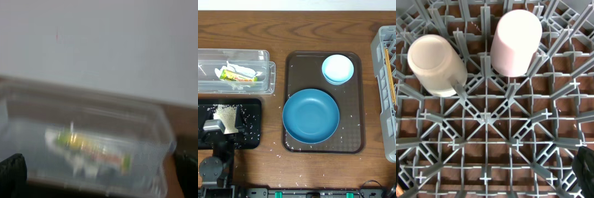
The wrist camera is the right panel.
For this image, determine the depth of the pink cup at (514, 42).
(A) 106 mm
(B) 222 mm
B
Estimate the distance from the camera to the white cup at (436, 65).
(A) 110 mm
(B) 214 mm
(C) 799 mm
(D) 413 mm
B
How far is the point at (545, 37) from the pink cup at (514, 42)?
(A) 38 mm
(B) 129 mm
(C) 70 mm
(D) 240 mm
B
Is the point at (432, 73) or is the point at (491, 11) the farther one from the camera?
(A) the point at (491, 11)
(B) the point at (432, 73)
A
